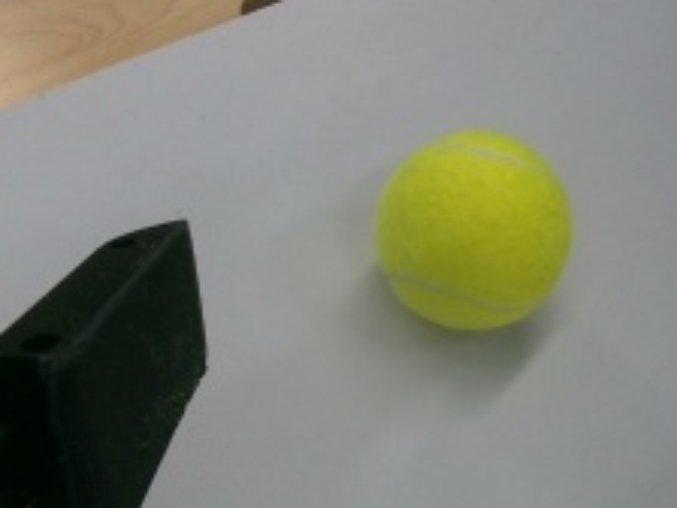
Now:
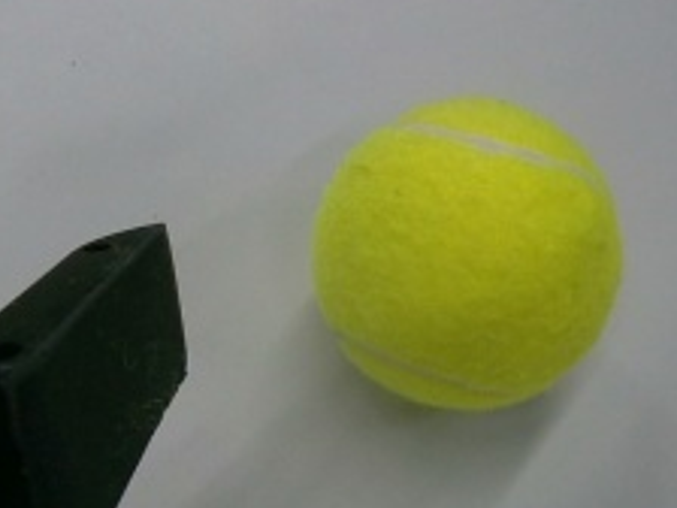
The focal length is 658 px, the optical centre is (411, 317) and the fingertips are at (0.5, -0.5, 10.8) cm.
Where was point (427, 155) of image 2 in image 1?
[450, 159]
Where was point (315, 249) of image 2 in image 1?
[379, 221]
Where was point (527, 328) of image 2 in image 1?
[510, 258]
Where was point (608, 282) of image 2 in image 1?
[562, 237]
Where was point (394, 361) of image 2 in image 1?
[428, 285]
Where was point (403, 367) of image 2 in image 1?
[434, 288]
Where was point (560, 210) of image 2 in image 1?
[529, 189]
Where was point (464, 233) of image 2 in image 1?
[472, 200]
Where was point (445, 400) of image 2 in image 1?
[460, 315]
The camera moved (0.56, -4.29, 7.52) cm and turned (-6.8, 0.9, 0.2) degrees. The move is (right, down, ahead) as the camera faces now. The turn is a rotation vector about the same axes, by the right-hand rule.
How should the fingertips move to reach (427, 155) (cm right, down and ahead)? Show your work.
In image 1: (450, 159)
Lens distortion: small
With the camera's turn undone = (450, 159) rotated by (6.8, -0.9, -0.2) degrees = (440, 74)
Shift in y = 74 - 155 = -81 px
Pixels from centre = 74 - 317 = -243 px
Depth = (focal length * move down - pixels from centre * move ahead) / shift = (658 * (-4.29) - (-243) * 7.52) / (-81) = (-2822.82 - (-1827.36)) / (-81) = -995.46 / (-81) = 12.3 cm
Right of the camera = (x - centre x) * depth / focal length = (427 - 411) * 12.3 / 658 = 0.3 cm
Down from the camera = (y - centre y) * depth / focal length = (155 - 317) * 12.3 / 658 = -3.0 cm
Offset = (right, down, depth) - fingertips = (0.3, -3.0, 12.3) - (0.5, -0.5, 10.8) = (-0.2, -2.5, 1.5) cm
Would the fingertips close on that exact spot? no
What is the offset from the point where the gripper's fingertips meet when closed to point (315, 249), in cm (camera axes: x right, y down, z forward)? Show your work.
In image 1: (379, 221)
Lens distortion: small
With the camera's turn undone = (379, 221) rotated by (6.8, -0.9, -0.2) degrees = (367, 139)
Shift in y = 139 - 249 = -110 px
Pixels from centre = 139 - 317 = -178 px
Depth = (focal length * move down - pixels from centre * move ahead) / shift = (658 * (-4.29) - (-178) * 7.52) / (-110) = (-2822.82 - (-1338.56)) / (-110) = -1484.26 / (-110) = 13.5 cm
Right of the camera = (x - centre x) * depth / focal length = (315 - 411) * 13.5 / 658 = -2.0 cm
Down from the camera = (y - centre y) * depth / focal length = (249 - 317) * 13.5 / 658 = -1.4 cm
Offset = (right, down, depth) - fingertips = (-2.0, -1.4, 13.5) - (0.5, -0.5, 10.8) = (-2.5, -0.9, 2.7) cm
Would the fingertips close on that exact spot? no
